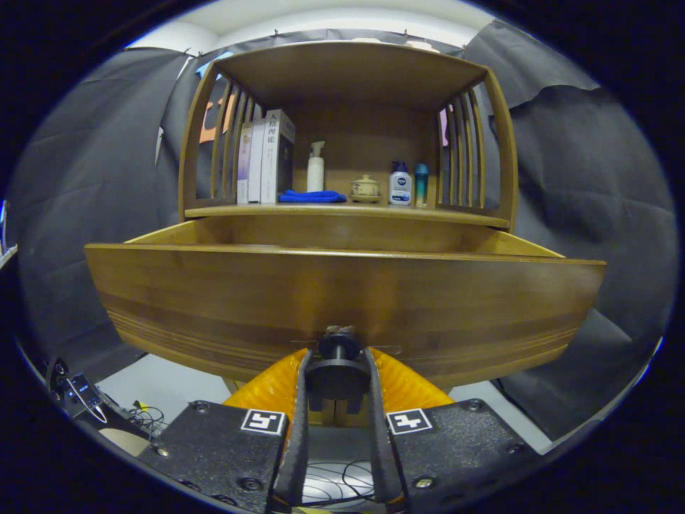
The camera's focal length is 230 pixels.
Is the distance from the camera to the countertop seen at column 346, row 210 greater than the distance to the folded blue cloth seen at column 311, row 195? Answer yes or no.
no
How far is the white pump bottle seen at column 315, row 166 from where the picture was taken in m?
0.570 meters
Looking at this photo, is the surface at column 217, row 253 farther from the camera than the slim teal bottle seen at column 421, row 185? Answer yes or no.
no
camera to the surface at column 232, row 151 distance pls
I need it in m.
0.446 meters
